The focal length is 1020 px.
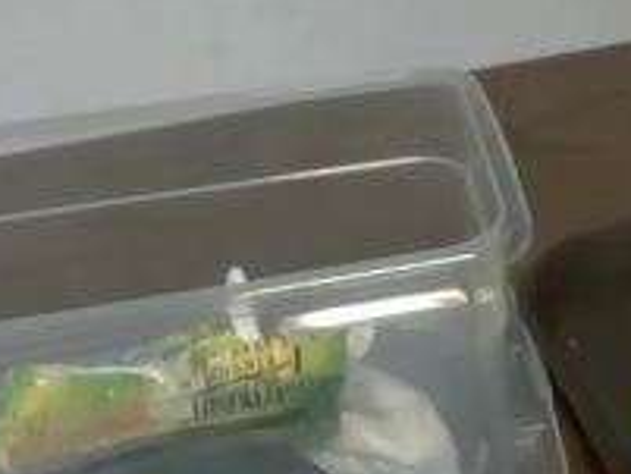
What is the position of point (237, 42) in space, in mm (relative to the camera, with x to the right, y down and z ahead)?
(-40, -109, 600)

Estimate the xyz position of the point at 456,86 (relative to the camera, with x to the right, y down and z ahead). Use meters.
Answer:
(0.048, -0.051, 0.346)

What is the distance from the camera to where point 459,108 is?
1.121 feet

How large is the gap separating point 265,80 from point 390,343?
0.319 m

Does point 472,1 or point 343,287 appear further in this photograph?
point 472,1

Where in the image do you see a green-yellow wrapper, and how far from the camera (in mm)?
[142, 412], 352 mm

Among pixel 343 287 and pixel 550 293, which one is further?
pixel 550 293

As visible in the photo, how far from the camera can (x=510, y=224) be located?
26.8 centimetres

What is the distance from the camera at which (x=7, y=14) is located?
1.918 ft

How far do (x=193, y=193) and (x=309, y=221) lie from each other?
1.66 inches

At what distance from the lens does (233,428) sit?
332 mm

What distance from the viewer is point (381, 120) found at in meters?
0.371

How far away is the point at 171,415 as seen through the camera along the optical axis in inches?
13.57

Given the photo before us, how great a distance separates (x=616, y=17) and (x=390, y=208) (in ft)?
0.988

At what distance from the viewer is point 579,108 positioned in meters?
0.551

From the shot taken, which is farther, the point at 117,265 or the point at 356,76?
the point at 356,76

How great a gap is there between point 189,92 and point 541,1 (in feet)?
0.691

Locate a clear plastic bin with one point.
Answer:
(32, 199)

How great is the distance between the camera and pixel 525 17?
607 mm
